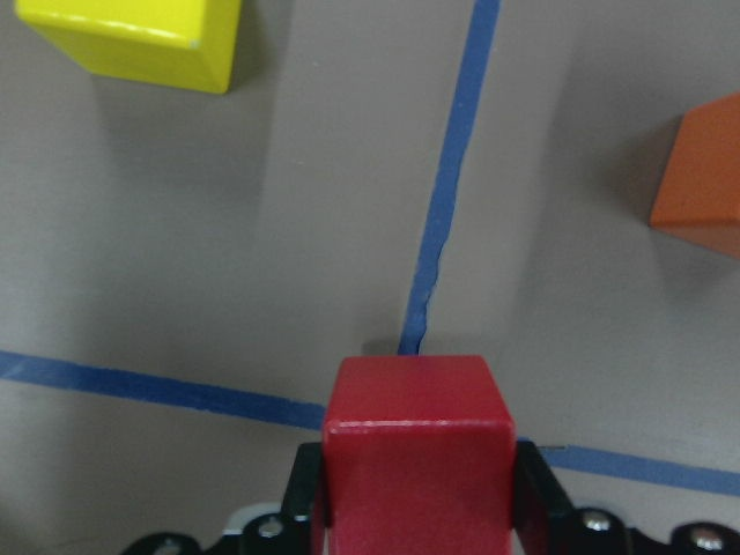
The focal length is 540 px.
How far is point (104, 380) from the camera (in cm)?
19.5
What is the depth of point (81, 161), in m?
0.19
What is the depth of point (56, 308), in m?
0.19
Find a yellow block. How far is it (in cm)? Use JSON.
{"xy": [176, 43], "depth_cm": 14.6}
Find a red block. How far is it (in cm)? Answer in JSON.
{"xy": [420, 439], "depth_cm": 13.4}
